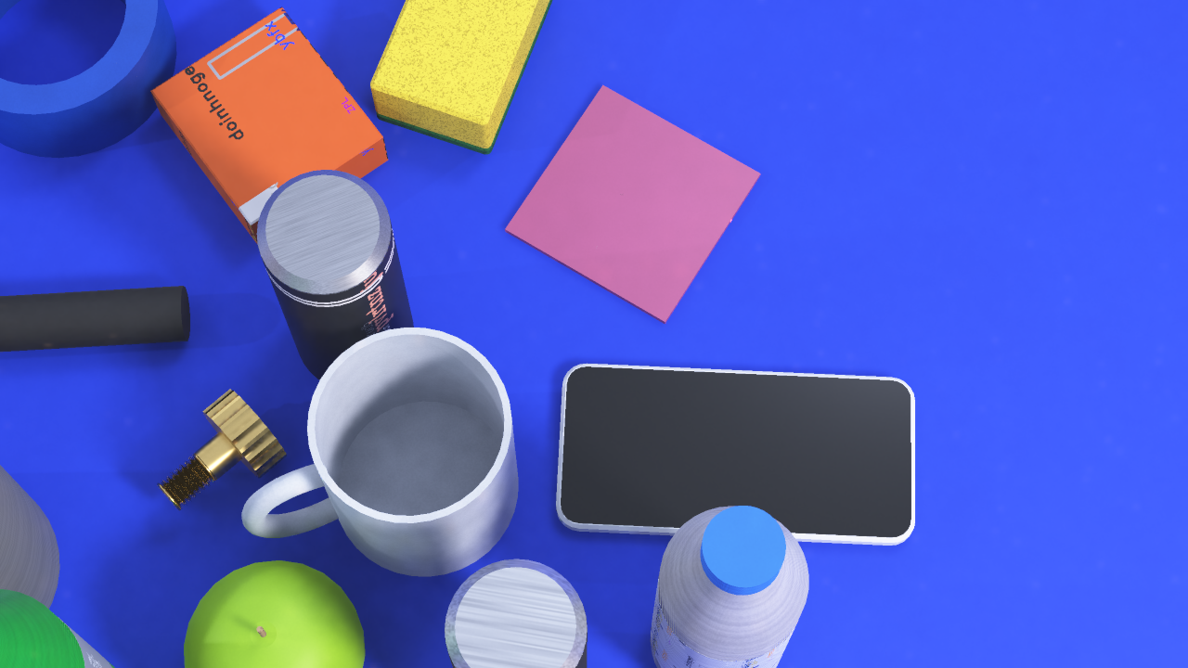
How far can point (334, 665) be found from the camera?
0.877 meters

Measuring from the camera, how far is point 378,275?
0.861 meters

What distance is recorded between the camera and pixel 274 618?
2.858 ft

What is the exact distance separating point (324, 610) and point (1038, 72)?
0.423 m

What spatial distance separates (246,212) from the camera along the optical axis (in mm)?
972

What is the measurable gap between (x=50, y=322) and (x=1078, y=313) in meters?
0.461

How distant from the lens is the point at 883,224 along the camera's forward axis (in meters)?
1.001

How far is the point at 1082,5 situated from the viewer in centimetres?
103.8

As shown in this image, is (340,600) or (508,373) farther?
(508,373)

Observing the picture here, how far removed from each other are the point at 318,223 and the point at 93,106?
17.4 centimetres

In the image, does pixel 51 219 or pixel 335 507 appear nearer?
pixel 335 507

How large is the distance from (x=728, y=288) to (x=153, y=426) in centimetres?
26.6

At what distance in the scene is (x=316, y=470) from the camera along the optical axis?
2.874 ft

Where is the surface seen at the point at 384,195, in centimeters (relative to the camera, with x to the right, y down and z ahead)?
(-9.7, -6.4, 100.5)

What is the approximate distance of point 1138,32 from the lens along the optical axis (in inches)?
40.71

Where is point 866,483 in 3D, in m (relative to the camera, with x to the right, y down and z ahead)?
(0.120, 0.066, 0.952)
